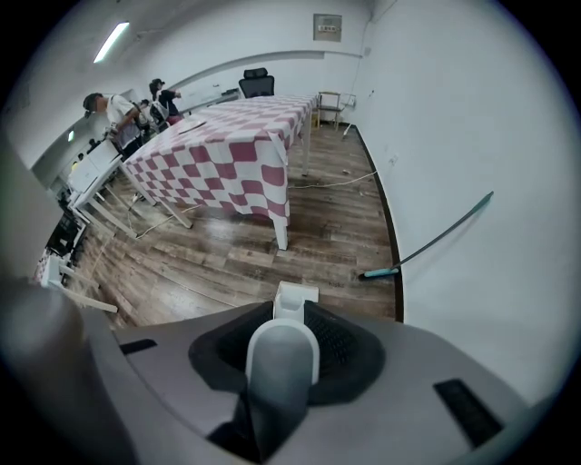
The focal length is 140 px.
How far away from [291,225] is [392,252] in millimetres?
811

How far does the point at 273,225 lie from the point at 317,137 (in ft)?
6.06

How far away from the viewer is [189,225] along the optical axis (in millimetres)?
1075

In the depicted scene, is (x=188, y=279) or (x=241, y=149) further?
(x=188, y=279)

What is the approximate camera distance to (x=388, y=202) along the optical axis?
105.1 cm

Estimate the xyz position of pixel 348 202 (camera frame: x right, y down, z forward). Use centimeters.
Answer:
(52.7, -30.3, 117.5)

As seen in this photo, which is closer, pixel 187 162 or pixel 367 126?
pixel 187 162

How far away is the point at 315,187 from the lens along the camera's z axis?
1286 millimetres

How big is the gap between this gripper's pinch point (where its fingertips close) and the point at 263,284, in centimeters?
80.1

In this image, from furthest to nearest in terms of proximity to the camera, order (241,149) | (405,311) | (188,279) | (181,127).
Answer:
(188,279) → (405,311) → (181,127) → (241,149)

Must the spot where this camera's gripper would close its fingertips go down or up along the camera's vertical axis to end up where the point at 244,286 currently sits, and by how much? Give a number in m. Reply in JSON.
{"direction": "down", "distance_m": 0.276}

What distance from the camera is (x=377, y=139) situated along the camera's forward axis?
4.234 feet

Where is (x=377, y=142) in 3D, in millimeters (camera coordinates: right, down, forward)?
(1047, -1133, 1297)

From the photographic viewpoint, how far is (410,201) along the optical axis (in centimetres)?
76.7

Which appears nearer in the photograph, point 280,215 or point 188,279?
point 280,215

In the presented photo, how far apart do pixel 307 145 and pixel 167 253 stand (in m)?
1.59

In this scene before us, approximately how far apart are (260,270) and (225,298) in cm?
29.6

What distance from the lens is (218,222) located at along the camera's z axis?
1.11 meters

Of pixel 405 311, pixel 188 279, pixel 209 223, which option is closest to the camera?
pixel 405 311

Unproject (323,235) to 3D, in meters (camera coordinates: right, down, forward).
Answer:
(0.251, -0.004, 1.010)

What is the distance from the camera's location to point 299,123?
18.68 inches

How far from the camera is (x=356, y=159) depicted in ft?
5.16

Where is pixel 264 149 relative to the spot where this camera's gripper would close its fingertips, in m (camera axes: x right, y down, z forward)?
(-0.063, -0.291, 0.229)

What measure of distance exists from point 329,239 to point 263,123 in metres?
0.83

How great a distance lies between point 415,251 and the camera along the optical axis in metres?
0.67

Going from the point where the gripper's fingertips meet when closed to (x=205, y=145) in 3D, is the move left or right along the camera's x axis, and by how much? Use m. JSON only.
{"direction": "left", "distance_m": 0.260}

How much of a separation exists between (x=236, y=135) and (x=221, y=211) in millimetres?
992
